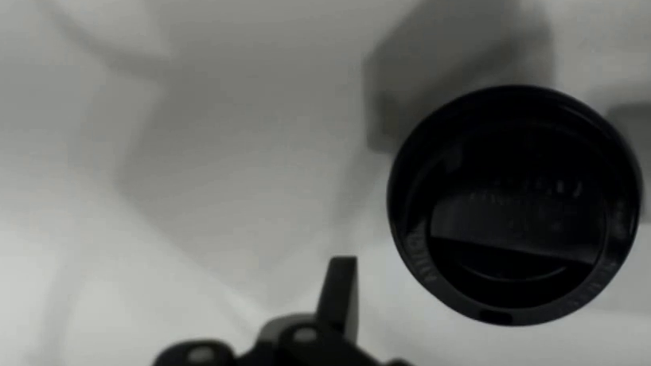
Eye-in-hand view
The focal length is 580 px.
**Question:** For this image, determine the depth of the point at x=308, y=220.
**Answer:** About 7.9 in

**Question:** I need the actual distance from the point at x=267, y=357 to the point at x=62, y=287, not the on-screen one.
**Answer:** About 5.6 in

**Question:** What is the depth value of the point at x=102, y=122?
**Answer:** About 7.9 in

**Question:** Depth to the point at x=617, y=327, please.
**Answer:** About 7.6 in

